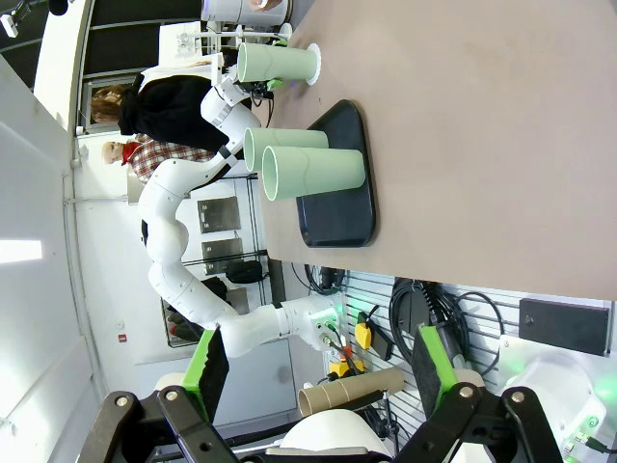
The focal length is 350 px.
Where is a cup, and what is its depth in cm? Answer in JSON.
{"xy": [294, 173], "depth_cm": 51.2}
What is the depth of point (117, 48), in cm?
355.8
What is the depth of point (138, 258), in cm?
402.5
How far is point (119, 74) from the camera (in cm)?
363.4
